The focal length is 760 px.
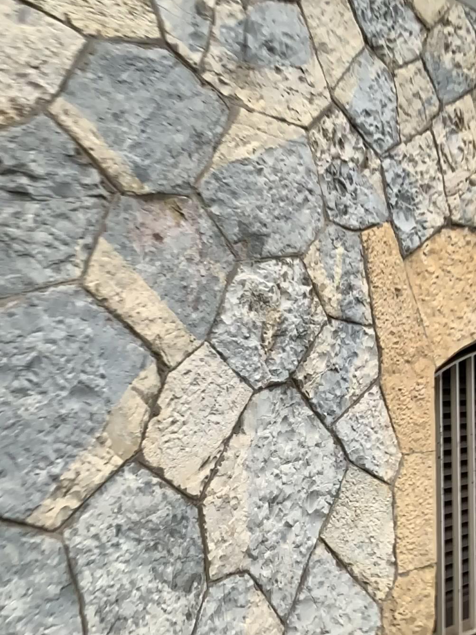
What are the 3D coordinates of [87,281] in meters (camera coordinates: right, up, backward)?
(-0.32, 0.08, -1.61)

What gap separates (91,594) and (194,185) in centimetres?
95

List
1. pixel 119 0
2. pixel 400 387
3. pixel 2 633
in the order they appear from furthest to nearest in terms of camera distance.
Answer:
pixel 400 387
pixel 119 0
pixel 2 633

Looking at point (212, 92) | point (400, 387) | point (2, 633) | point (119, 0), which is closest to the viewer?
point (2, 633)

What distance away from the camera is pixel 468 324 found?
2.74 meters

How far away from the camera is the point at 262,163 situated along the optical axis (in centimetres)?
200

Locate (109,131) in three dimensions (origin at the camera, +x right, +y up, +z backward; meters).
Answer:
(-0.28, 0.41, -1.65)

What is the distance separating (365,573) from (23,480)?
1.17 metres

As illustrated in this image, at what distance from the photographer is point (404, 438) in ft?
8.08

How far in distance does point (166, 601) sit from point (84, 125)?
1071 millimetres

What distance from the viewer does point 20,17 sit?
1495 mm

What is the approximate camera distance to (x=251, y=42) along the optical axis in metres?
2.00

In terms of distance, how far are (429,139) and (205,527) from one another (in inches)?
61.0

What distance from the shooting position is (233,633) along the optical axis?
6.19ft

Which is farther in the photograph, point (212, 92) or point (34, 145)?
point (212, 92)

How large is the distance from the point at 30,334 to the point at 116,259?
0.27 metres

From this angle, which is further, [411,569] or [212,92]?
[411,569]

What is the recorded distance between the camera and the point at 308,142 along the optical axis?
7.05 feet

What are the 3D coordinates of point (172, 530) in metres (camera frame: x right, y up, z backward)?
(-0.15, -0.48, -1.76)

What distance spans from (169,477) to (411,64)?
1624mm

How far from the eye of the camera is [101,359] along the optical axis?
1.64 meters

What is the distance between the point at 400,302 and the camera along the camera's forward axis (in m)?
2.47
